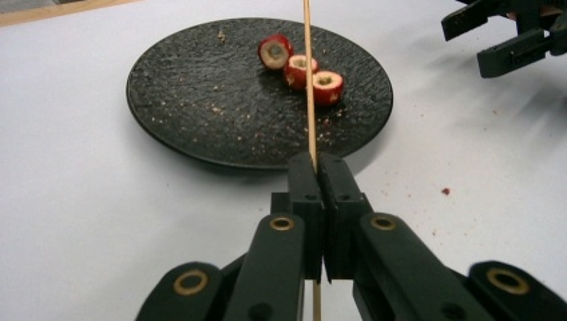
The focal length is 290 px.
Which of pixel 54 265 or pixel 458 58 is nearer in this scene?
pixel 54 265

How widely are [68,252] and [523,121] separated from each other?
355 mm

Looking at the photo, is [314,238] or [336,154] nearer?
[314,238]

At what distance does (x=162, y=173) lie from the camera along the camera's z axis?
0.191 m

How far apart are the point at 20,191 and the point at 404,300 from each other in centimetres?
21.9

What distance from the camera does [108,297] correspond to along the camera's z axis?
0.139 m

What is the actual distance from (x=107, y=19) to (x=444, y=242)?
15.68 inches

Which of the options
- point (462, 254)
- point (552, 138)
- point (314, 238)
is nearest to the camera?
point (314, 238)

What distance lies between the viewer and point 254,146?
193 millimetres

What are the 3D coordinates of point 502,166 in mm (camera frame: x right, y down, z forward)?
(166, 4, 218)

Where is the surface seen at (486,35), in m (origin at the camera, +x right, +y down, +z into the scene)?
(0.263, -0.163, 0.374)

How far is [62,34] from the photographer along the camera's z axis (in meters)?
0.301

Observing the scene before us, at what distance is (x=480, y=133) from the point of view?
0.797 ft

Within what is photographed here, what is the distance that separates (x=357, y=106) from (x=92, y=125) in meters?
0.203

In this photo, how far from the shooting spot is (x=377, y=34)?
0.358 meters

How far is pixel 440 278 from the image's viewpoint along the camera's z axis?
0.171ft

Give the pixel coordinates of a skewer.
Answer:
(308, 80)

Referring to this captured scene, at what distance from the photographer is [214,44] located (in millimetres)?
278
